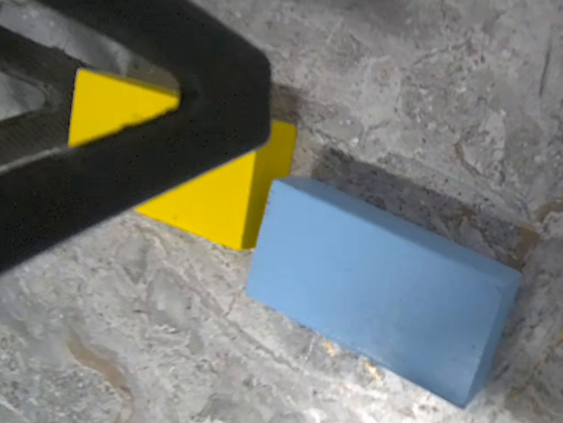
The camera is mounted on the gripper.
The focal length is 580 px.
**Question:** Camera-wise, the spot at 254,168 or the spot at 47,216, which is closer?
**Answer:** spot at 47,216

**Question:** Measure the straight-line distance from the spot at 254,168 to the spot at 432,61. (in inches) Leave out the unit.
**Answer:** 1.9

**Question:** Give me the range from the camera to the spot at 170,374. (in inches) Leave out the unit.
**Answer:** 7.3

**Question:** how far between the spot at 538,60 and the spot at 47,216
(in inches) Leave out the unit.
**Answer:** 3.8

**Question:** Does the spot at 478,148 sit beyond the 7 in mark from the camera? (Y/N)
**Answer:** N

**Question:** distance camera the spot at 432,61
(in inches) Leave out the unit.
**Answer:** 5.3

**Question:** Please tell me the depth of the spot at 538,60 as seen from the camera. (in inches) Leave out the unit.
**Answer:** 4.7

